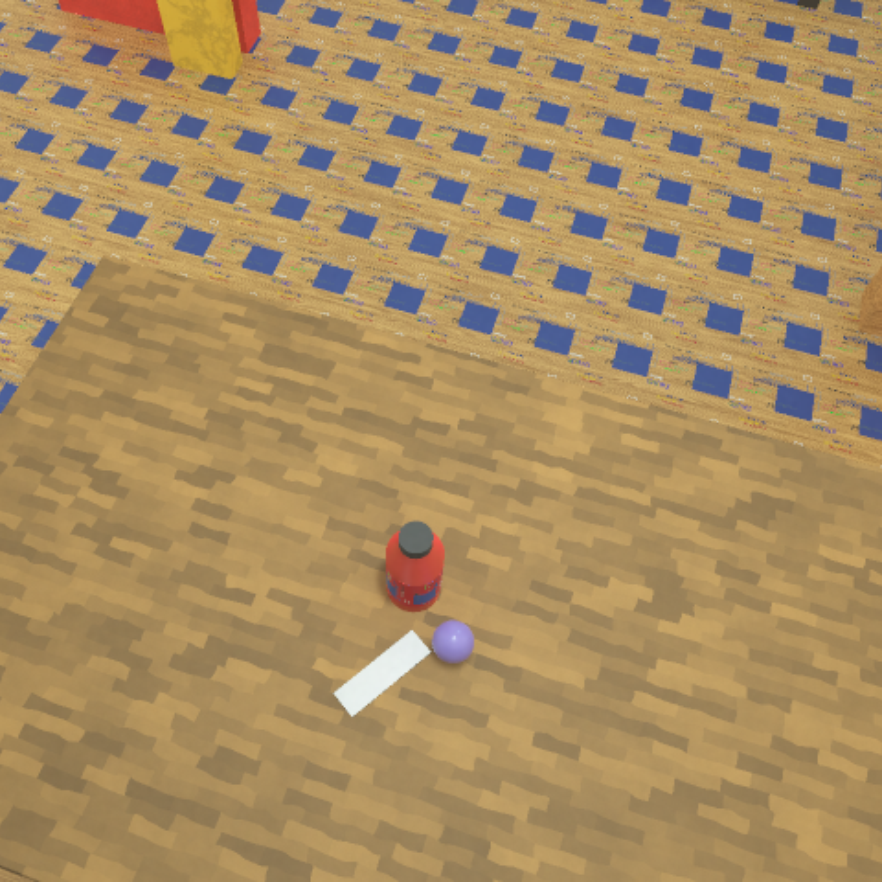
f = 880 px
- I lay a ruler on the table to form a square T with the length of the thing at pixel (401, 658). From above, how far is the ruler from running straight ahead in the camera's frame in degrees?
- roughly 41 degrees
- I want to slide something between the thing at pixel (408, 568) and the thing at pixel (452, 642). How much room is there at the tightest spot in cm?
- roughly 2.5 cm
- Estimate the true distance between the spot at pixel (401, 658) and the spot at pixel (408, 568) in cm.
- roughly 10.8 cm
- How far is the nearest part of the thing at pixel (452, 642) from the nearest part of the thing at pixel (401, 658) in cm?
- roughly 0.6 cm
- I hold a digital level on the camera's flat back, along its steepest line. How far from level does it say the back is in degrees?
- roughly 29 degrees
